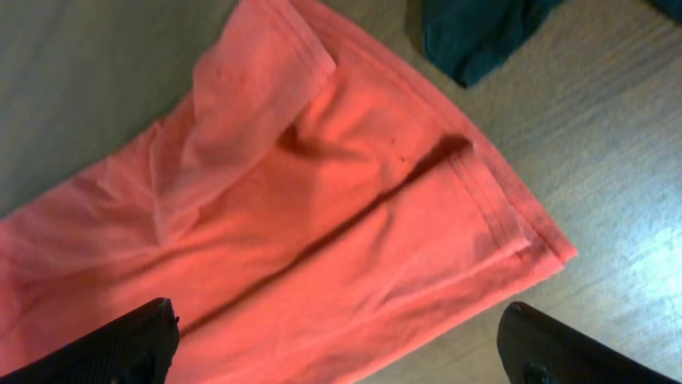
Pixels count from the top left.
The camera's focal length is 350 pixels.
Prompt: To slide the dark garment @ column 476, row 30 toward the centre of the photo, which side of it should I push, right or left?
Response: Right

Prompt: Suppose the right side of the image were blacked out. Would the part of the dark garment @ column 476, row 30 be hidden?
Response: Yes

